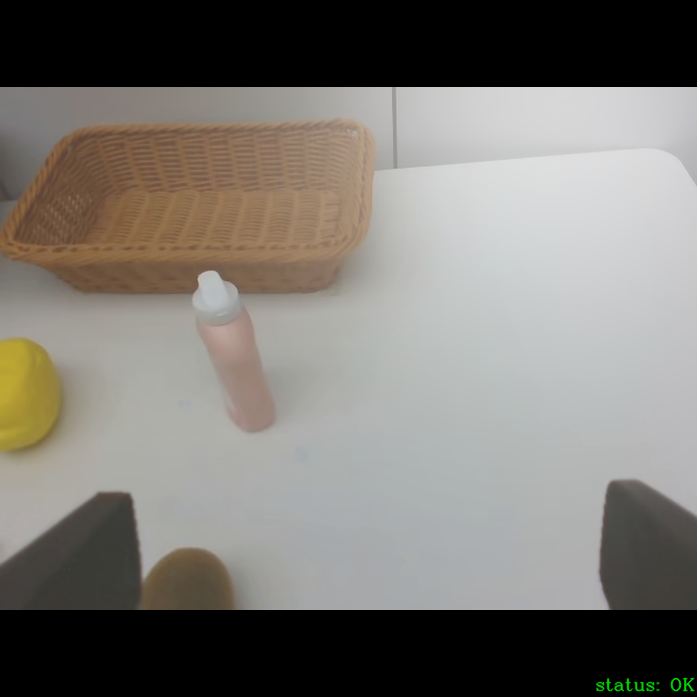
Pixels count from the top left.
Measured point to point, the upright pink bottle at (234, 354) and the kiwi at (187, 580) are 13.1 cm apart.
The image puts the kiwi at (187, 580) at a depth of 35.1 cm.
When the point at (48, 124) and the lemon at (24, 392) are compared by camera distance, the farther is the point at (48, 124).
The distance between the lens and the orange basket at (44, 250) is 52.7 cm.
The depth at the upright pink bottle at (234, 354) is 40.3 cm.
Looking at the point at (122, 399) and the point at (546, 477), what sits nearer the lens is the point at (546, 477).
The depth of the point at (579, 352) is 48.4 cm.
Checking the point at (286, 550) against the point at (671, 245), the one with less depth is the point at (286, 550).
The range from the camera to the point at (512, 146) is 69.1 cm.
